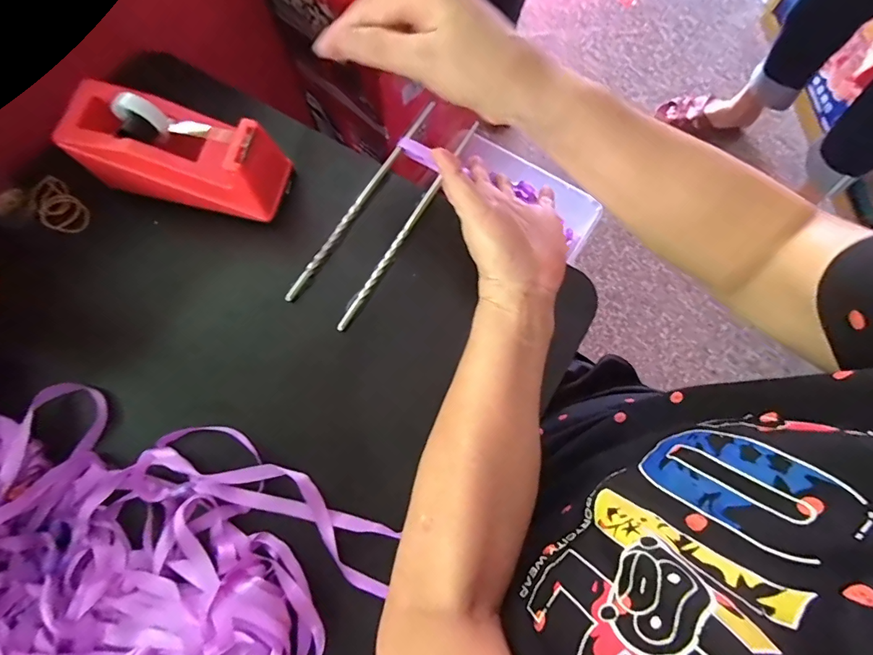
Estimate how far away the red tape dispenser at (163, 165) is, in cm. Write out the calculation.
Opposite edges: (58, 122), (289, 181)
True span ≈ 18.8 cm
Span in the image = √((289 − 58)² + (181 − 122)²) = 238 px
Focal length ≈ 450 px
Distance from the camera = focal length × true span ÷ span in the image = 450 × 18.8 ÷ 238 = 35.5 cm
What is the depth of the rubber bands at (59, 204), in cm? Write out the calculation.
Opposite edges: (37, 182), (82, 231)
True span ≈ 5.8 cm
Span in the image = √((82 − 37)² + (231 − 182)²) = 67 px
Distance from the camera = focal length × true span ÷ span in the image = 450 × 5.8 ÷ 67 = 39.0 cm
